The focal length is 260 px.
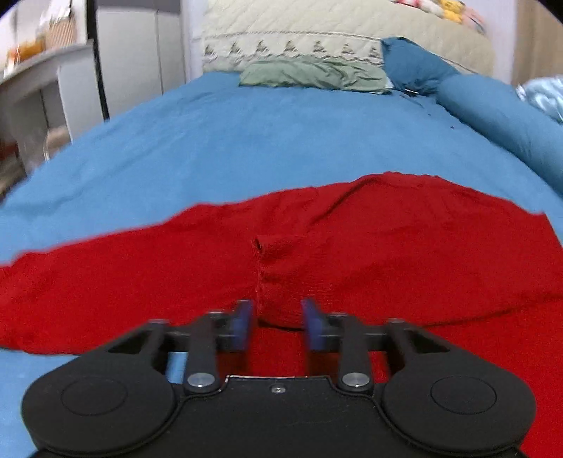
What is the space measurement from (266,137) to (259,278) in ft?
1.00

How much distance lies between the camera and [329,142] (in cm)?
40.8

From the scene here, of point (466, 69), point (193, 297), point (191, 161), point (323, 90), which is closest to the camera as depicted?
point (193, 297)

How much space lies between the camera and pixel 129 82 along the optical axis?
82.3 centimetres

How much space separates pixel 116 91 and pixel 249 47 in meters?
0.73

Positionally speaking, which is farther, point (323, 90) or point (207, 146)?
point (323, 90)

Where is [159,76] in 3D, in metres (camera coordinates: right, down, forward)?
(-0.623, -0.866, 1.039)

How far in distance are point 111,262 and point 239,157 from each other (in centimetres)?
23.0

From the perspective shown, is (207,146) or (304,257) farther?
(207,146)

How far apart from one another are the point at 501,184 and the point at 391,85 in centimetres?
75.7

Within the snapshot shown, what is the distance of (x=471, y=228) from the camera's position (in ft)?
0.79

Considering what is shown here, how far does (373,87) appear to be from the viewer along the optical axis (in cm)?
86.3

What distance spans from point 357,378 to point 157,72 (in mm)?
1469

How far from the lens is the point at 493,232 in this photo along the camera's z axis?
9.25 inches

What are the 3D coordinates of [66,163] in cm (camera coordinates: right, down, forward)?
(-39.8, -15.1, 34.8)

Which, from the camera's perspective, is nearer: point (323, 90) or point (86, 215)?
point (86, 215)

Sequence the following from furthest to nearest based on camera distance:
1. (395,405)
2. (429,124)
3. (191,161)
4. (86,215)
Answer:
(429,124), (191,161), (86,215), (395,405)

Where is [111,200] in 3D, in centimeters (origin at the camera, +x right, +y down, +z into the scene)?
(-20.8, -5.4, 27.1)

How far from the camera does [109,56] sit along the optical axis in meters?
0.63

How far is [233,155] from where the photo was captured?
1.176ft

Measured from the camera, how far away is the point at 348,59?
1.08m

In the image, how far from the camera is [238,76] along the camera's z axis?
101.0cm

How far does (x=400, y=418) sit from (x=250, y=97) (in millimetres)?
809
